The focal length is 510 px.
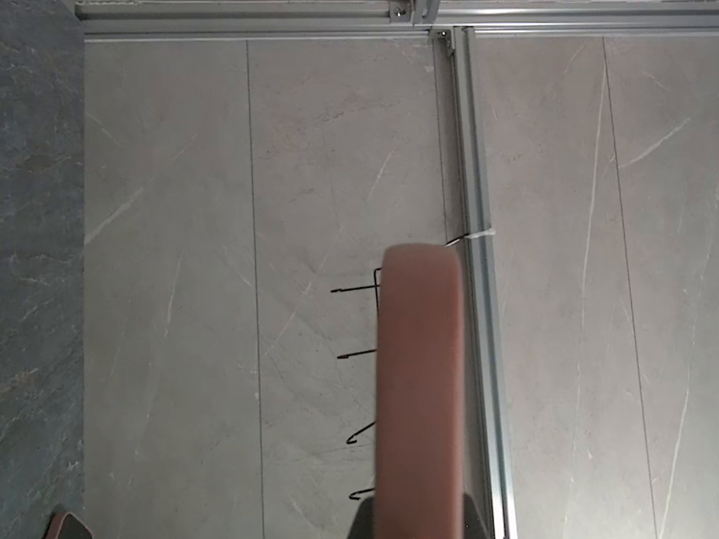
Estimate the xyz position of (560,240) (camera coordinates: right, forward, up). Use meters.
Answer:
(0.279, 0.678, 0.039)

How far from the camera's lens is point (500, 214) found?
0.68 metres

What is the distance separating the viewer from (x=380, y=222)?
68.4 centimetres

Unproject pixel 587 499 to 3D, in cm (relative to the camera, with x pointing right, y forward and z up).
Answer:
(30.3, 65.9, -28.1)

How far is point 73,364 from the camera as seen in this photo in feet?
1.97

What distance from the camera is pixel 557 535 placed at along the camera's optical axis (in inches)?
25.85

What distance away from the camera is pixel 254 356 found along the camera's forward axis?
679 millimetres

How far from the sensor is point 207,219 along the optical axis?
2.257 feet

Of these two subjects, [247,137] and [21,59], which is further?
[247,137]

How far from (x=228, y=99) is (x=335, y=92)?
0.462 ft

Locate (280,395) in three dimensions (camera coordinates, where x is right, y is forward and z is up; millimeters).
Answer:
(-95, 675, -146)

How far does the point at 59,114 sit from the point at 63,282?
0.17 metres

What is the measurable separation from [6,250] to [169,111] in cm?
27.4

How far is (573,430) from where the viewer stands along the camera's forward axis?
0.66 metres

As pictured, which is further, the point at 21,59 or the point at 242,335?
the point at 242,335

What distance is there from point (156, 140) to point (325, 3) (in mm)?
276

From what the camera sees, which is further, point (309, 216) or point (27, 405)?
point (309, 216)

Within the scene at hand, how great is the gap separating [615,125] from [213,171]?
1.831ft

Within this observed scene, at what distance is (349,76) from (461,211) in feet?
0.75

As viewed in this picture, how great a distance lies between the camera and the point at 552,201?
2.235 feet

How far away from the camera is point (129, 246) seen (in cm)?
68.6
